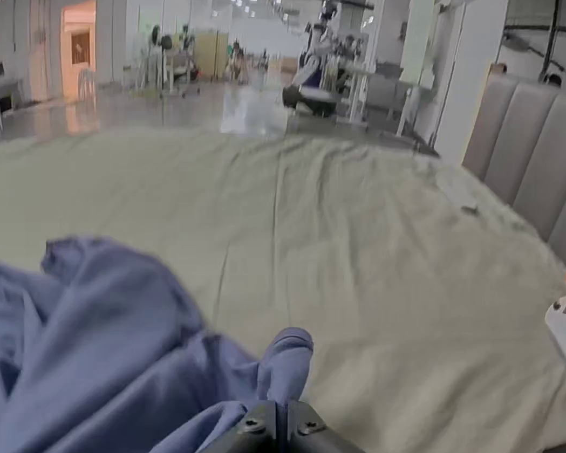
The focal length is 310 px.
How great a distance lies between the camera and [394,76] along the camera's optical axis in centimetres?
325.5

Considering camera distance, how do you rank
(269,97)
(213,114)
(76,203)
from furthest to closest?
(269,97) → (213,114) → (76,203)

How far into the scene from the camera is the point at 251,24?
5.943 m

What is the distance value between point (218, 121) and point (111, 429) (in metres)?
3.571

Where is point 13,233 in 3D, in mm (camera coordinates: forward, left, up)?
(377, 440, 8)

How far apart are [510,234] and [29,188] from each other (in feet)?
3.407

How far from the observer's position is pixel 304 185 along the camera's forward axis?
1.949ft

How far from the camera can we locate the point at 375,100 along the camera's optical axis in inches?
192.39

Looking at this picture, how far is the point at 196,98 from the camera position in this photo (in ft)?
15.503

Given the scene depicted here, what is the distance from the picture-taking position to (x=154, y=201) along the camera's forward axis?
0.491 metres

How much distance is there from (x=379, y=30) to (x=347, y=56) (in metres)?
1.593

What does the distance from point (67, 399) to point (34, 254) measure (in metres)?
0.285

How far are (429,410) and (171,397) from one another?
218mm

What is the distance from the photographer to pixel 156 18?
5.594 m

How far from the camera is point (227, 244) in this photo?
404 millimetres

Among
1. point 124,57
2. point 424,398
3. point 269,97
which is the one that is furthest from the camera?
point 124,57

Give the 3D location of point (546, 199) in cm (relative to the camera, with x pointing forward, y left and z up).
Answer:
(54.2, -60.8, 9.1)

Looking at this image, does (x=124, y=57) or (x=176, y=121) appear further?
(x=124, y=57)

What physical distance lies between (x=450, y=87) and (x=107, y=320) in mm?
3556

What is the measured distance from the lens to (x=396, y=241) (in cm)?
45.6

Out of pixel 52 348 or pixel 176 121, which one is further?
pixel 176 121

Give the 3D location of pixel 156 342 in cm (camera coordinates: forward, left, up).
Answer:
(21.8, 10.2, -9.0)

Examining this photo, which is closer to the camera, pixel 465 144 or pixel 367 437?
pixel 367 437
